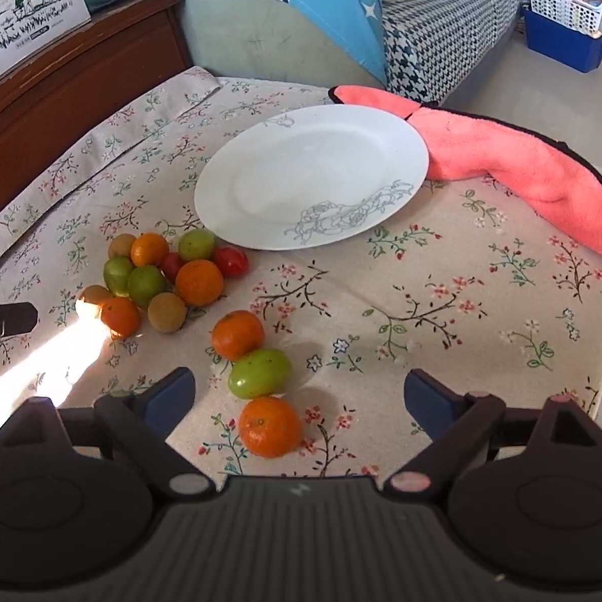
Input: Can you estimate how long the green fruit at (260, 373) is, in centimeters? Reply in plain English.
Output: At full length, the green fruit at (260, 373) measures close to 3.7 cm.
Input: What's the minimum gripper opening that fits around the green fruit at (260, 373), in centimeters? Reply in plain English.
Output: To fit around the green fruit at (260, 373), the fingers should spread 2.5 cm.
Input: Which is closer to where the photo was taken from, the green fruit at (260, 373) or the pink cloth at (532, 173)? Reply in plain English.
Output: Depth-wise, of the green fruit at (260, 373) and the pink cloth at (532, 173), the nearer is the green fruit.
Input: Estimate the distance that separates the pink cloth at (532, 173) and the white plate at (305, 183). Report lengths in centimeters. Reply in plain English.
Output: The vector from the pink cloth at (532, 173) to the white plate at (305, 183) has a length of 19.2 cm.
